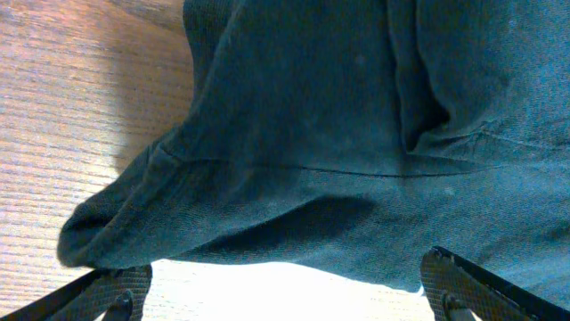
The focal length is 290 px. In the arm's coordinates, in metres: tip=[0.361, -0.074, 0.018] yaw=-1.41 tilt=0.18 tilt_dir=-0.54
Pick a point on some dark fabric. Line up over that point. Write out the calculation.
Dark fabric: pixel (367, 147)
Spot straight below the gripper: (277, 222)
Gap right in the picture ≈ 0.036 m
Gap up in the picture ≈ 0.032 m
Picture right, in the arm's axes = (cos(yaw), sin(yaw)) = (cos(-1.41), sin(-1.41)) = (0.160, -0.987)
Picture up, in the arm's axes = (-sin(yaw), cos(yaw)) = (0.987, 0.160)
Move = gap right × picture right + gap up × picture up = 0.036 × (0.160, -0.987) + 0.032 × (0.987, 0.160) = (0.037, -0.030) m
New position = tip + move = (0.361, -0.074) + (0.037, -0.030) = (0.398, -0.104) m
Distance to move = √(0.037² + (-0.030)²) = 0.048 m
Lined up before moving (within 0.02 m)? 0.048 ≥ 0.02, so no
